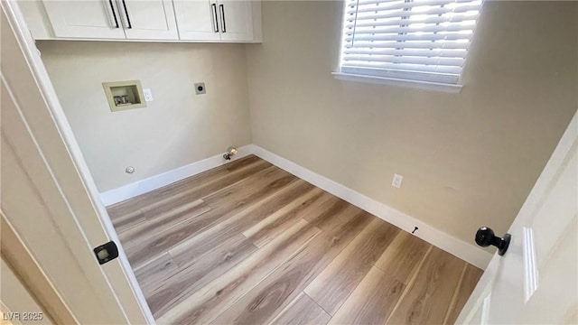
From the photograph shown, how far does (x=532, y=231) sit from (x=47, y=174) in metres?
1.02

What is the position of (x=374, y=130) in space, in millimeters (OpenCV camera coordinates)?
(671, -252, 1852)

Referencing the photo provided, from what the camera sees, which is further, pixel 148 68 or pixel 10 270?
pixel 148 68

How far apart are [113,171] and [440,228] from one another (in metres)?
2.75

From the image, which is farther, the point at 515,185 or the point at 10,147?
the point at 515,185

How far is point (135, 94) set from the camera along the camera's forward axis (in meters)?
2.07

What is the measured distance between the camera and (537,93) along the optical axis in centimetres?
117

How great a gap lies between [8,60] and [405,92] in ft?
5.83

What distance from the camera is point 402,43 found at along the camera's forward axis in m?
1.54

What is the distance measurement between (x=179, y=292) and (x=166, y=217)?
2.59 ft

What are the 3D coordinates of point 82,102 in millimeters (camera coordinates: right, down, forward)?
(-1593, -464, 1818)

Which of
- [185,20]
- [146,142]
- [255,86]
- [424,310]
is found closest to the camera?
[424,310]

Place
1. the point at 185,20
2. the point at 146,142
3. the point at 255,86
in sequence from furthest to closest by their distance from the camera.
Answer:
the point at 255,86 > the point at 146,142 > the point at 185,20

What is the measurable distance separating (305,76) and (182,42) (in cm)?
115

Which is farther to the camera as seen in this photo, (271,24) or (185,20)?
(271,24)

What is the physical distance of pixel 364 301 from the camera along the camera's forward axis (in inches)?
54.9

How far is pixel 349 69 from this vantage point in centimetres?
187

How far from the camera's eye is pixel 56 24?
1.42 m

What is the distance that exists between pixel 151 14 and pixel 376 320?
2497mm

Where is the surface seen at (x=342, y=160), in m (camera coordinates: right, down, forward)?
(0.50, -0.02, 2.17)

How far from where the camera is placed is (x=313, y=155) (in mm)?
2418

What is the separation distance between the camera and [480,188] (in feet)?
4.83

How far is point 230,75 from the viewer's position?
2.59 m
